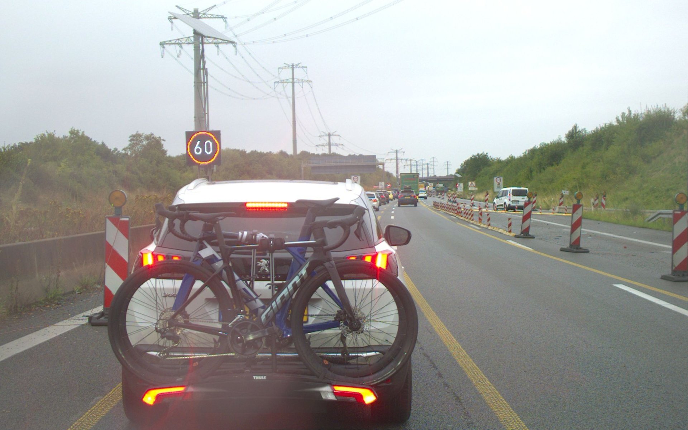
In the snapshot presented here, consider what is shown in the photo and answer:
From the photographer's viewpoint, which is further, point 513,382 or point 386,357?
point 513,382

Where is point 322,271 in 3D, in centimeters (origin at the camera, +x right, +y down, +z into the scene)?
(-10, 32, 652)

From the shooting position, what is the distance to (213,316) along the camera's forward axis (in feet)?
23.3

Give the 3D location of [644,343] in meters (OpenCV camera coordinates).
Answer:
(3.05, 1.33, 12.36)

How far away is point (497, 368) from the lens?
10515 millimetres

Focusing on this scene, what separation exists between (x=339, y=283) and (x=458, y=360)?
15.1ft

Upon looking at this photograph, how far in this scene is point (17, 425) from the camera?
26.0 feet

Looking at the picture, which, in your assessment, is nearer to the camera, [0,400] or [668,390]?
[0,400]

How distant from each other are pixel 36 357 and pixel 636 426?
18.6 feet

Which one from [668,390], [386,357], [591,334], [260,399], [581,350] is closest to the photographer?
[260,399]

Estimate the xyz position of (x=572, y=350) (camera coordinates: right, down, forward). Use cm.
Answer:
(219, 132, 1165)

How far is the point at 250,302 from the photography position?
669 centimetres

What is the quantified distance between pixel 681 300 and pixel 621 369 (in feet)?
22.8

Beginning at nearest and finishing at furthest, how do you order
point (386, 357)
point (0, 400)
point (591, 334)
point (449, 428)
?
point (386, 357) → point (449, 428) → point (0, 400) → point (591, 334)

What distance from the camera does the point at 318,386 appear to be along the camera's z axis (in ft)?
21.1

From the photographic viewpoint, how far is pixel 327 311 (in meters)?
7.12

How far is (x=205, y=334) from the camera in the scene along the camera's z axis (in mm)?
7044

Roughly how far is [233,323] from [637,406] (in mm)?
3581

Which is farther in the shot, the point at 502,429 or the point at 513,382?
the point at 513,382

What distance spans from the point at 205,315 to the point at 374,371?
3.61 ft

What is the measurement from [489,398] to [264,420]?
3032 millimetres

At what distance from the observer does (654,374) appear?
1011 centimetres

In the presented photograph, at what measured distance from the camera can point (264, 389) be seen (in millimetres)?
6347
